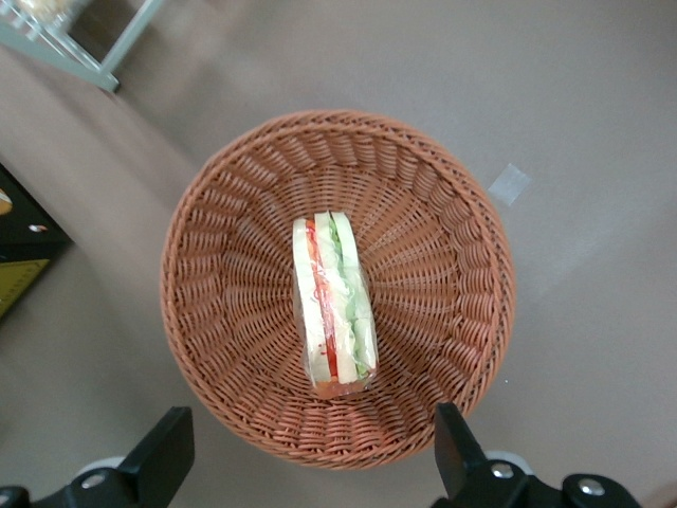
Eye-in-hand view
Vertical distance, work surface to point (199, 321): 3.6 cm
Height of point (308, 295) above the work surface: 9.1 cm
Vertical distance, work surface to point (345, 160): 1.9 cm
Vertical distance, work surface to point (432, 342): 1.5 cm
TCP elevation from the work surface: 22.7 cm
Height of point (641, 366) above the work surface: 0.0 cm
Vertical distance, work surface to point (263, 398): 2.7 cm
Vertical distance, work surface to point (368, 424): 3.5 cm
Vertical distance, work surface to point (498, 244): 5.9 cm
